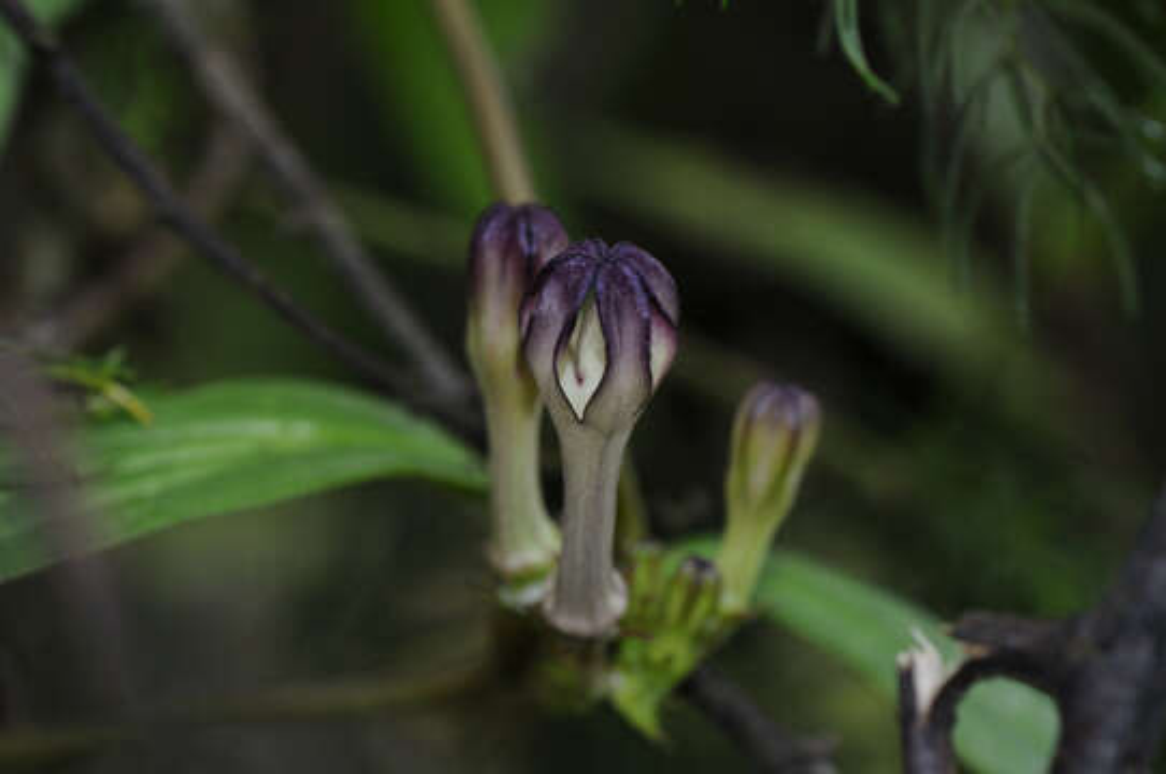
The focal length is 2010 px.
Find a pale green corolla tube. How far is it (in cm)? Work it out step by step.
Location: (510, 390)
Endpoints: (502, 205), (523, 600)
Apparent span = sqrt((523 - 502)^2 + (600 - 205)^2) = 396 px
Real span: about 2.6 cm
Depth = focal length * real span / apparent span = 2010 * 2.6 / 396 = 13.2 cm
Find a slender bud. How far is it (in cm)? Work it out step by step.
Location: (594, 403)
Endpoints: (581, 635), (603, 244)
Apparent span = sqrt((603 - 581)^2 + (635 - 244)^2) = 392 px
Real span: about 2.3 cm
Depth = focal length * real span / apparent span = 2010 * 2.3 / 392 = 11.8 cm
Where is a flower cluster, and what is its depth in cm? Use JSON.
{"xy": [592, 407], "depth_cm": 11.9}
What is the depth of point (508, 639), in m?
0.15
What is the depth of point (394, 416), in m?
0.17
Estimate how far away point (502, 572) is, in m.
0.14
